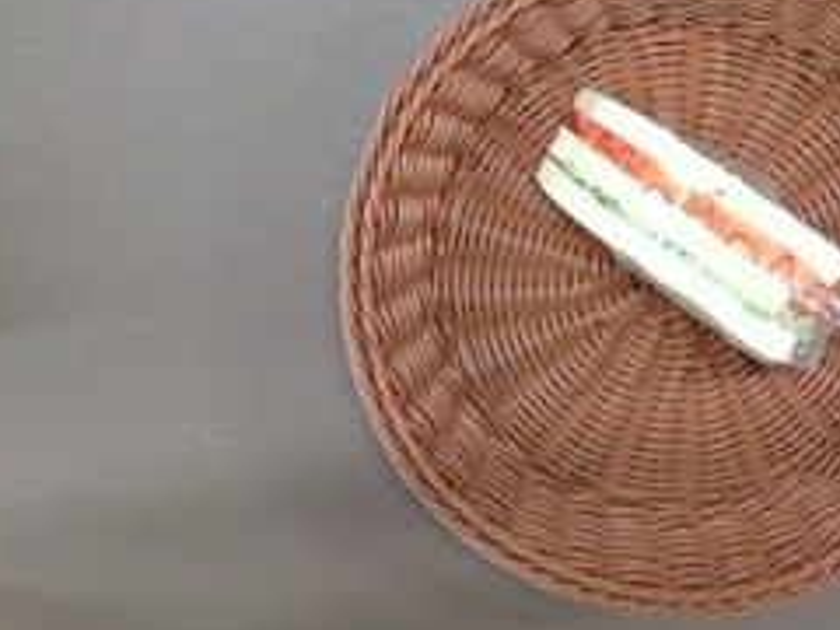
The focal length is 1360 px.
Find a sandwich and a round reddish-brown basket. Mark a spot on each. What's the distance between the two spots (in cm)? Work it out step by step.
Sandwich: pixel (698, 232), depth ≈ 52.4 cm
Round reddish-brown basket: pixel (453, 435), depth ≈ 60.6 cm
Gap in the image plane ≈ 12.7 cm
Depth gap = 60.6 − 52.4 = 8.2 cm
Distance = √(gap in the image plane² + depth gap²) = √(12.7² + 8.2²) = 15.1 cm
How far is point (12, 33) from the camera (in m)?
0.60
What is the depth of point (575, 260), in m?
0.61
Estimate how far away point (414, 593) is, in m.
0.65
